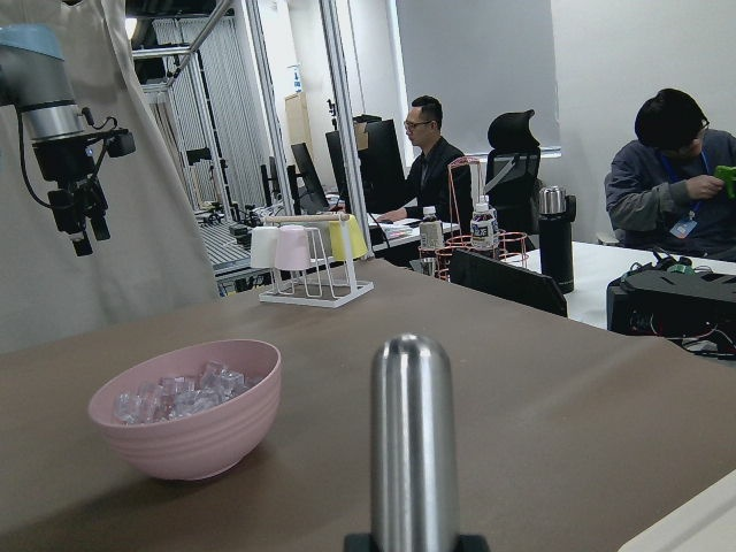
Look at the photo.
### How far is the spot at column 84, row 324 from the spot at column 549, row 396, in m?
1.557

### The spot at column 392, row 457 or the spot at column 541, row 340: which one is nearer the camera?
spot at column 392, row 457

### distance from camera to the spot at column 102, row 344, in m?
1.058

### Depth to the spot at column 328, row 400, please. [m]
0.676

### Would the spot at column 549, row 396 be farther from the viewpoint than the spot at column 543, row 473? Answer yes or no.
yes

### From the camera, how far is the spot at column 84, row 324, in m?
1.693

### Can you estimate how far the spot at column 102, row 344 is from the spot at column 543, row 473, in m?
0.901

